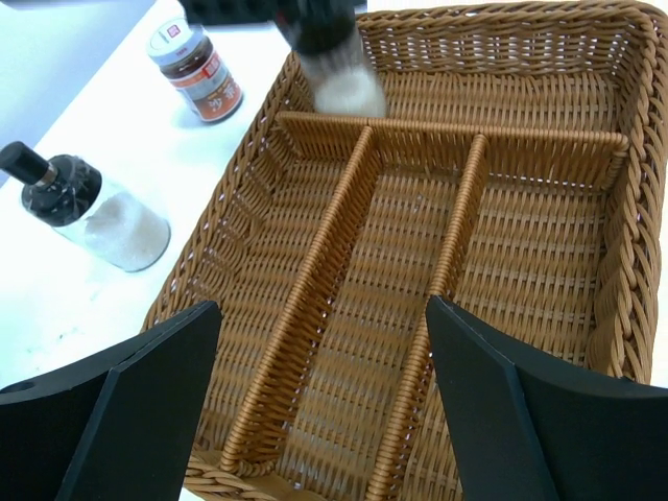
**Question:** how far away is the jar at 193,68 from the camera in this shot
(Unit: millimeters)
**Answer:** Its depth is about 408 mm.

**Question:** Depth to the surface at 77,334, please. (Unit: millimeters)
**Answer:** Estimated at 387 mm.

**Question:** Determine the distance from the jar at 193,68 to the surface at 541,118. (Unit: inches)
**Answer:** Somewhere around 12.9 in.

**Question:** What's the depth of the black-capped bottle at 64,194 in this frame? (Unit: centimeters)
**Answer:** Looks like 31.5 cm.

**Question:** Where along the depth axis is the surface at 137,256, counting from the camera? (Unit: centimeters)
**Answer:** 38.3 cm, roughly.

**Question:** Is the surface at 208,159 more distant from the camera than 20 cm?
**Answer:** Yes

